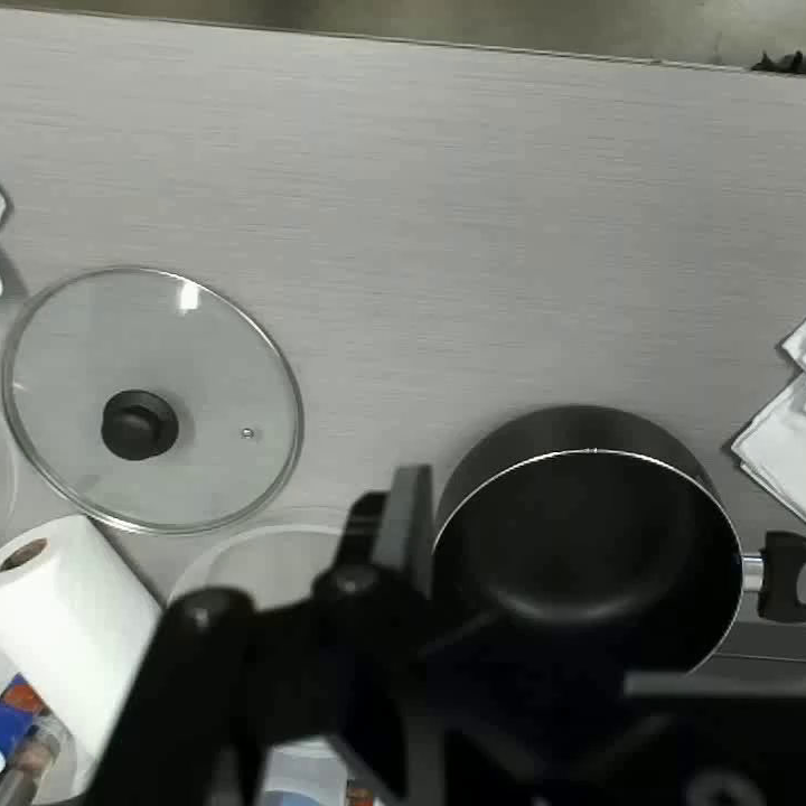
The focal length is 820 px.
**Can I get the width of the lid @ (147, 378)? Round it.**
25 centimetres

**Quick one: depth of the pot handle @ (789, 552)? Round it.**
62 centimetres

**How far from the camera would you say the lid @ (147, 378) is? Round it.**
68 centimetres

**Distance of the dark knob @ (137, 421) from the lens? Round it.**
63 centimetres

